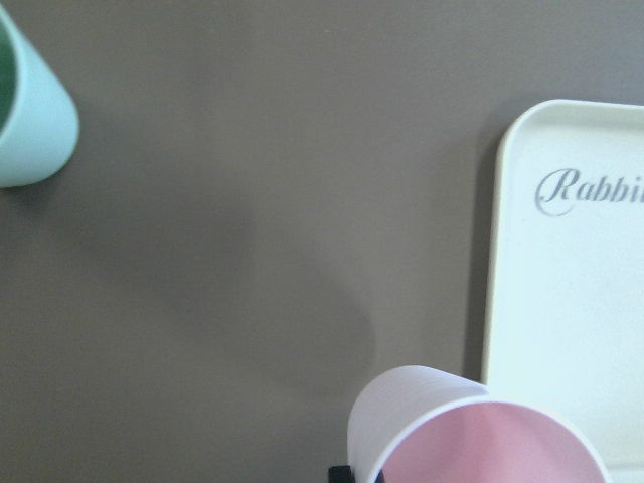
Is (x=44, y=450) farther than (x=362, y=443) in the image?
Yes

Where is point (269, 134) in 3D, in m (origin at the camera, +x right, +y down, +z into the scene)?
(-0.028, -0.058, 0.247)

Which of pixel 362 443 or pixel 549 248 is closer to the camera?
pixel 362 443

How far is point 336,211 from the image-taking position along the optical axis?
253mm

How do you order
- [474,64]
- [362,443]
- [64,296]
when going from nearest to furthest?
[362,443] < [64,296] < [474,64]

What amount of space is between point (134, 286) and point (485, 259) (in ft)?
0.627

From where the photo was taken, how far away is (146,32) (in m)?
0.237

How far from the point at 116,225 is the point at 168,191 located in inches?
1.22

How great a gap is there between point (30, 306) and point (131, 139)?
97 millimetres

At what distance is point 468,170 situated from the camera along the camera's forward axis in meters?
0.264

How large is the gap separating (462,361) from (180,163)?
0.618 feet

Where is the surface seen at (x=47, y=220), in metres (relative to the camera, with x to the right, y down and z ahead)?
(-0.136, -0.012, 0.232)

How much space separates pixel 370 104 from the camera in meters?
0.255

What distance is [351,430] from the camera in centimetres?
19.2

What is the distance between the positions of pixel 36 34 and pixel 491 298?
0.897 ft

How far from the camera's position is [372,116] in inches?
10.04

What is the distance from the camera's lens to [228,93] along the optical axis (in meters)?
0.244

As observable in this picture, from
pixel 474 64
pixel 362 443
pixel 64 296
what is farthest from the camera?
pixel 474 64

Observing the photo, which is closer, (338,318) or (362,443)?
(362,443)

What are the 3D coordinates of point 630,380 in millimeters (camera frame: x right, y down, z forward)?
(185, 82, 280)

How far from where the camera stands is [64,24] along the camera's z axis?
23.1 cm

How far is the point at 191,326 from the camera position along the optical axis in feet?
0.798
